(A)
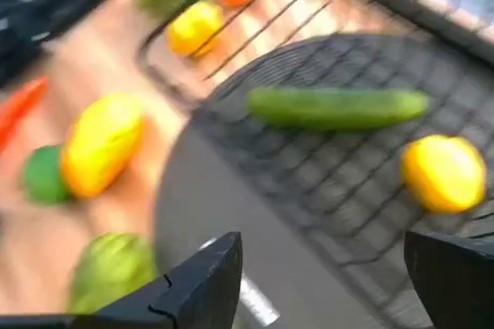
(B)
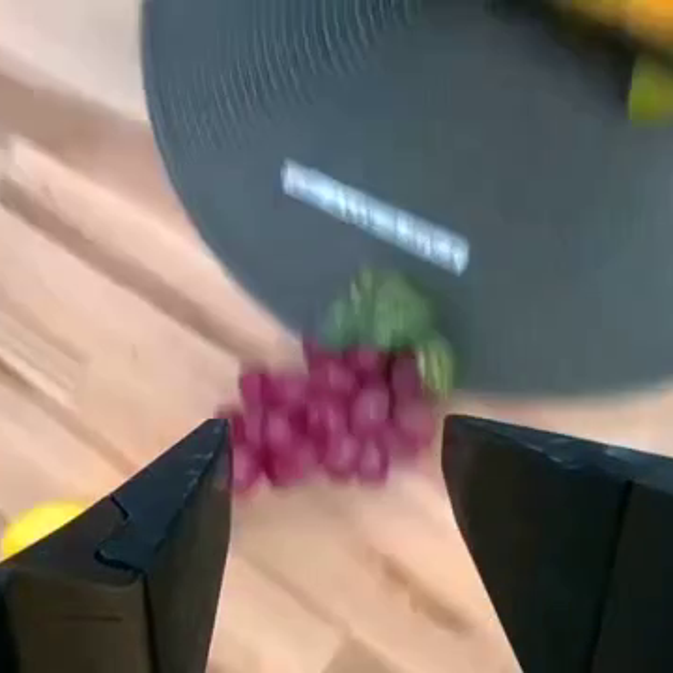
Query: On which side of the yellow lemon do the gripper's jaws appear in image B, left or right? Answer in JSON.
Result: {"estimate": "right"}
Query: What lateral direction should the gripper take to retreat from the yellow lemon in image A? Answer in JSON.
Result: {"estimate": "left"}
